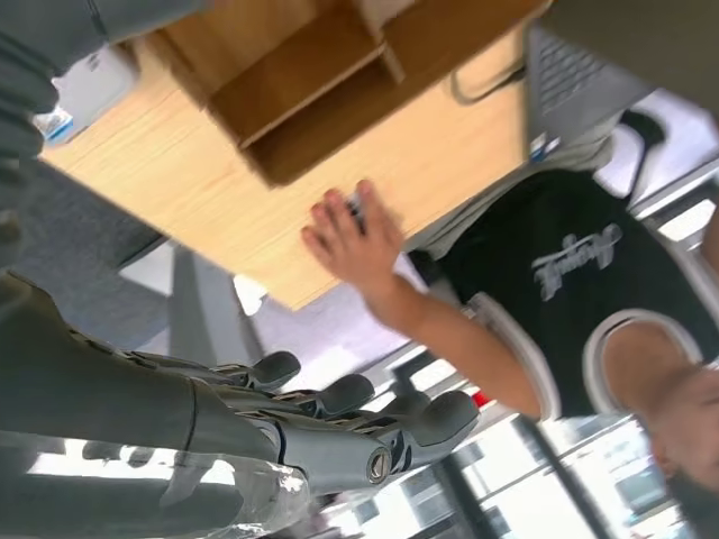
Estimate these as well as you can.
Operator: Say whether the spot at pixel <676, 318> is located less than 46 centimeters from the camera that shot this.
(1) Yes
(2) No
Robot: (2)
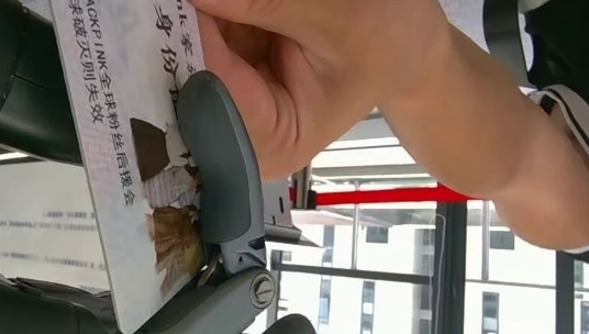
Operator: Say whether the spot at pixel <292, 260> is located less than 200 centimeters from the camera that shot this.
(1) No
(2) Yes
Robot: (1)
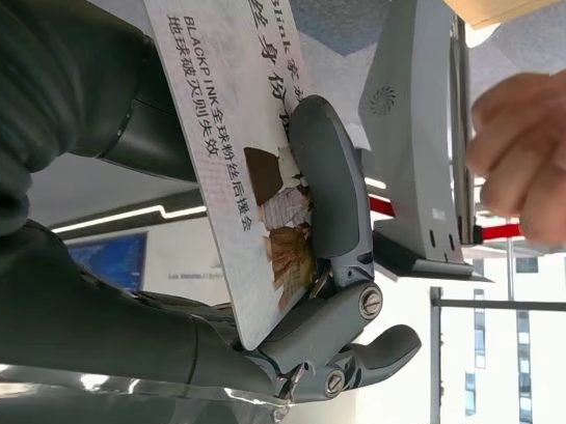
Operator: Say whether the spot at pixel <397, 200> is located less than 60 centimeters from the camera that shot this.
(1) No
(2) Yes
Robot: (1)
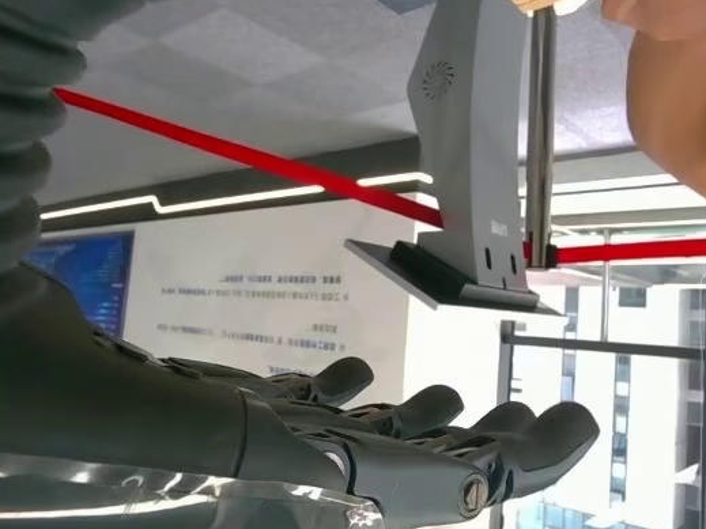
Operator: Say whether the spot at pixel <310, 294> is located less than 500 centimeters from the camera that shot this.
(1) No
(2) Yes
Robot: (2)
